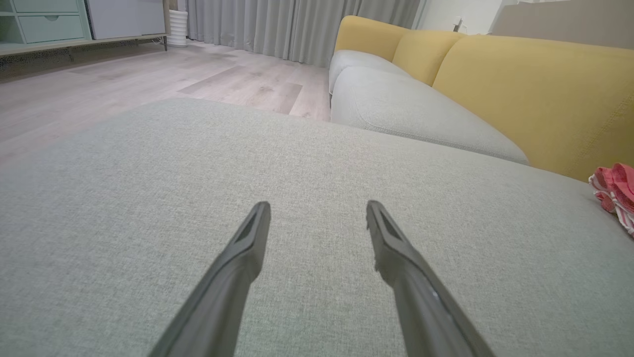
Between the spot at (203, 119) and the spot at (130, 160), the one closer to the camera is the spot at (130, 160).
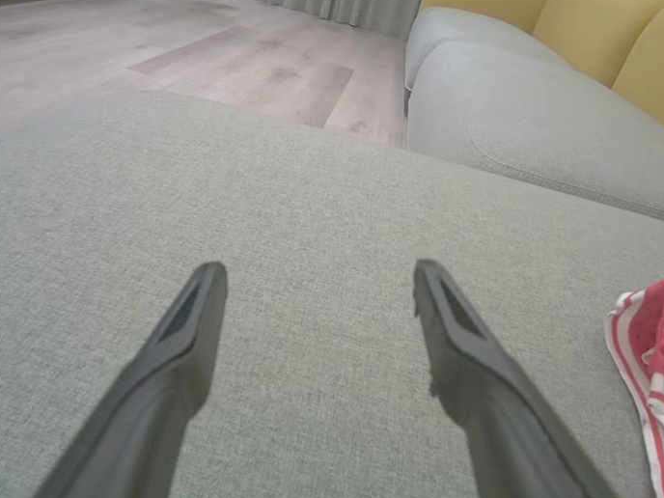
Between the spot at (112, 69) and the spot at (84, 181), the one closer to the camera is the spot at (84, 181).
